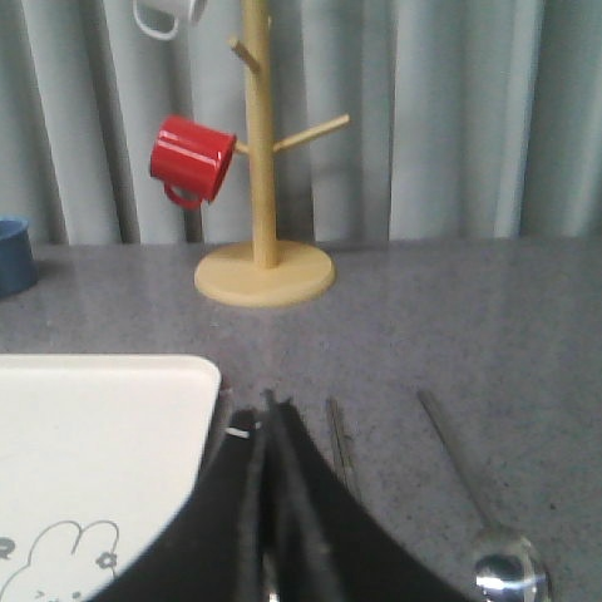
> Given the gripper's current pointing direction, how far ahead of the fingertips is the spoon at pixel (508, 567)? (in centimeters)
16
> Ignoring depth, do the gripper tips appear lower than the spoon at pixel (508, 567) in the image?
no
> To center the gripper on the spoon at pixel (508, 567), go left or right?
right
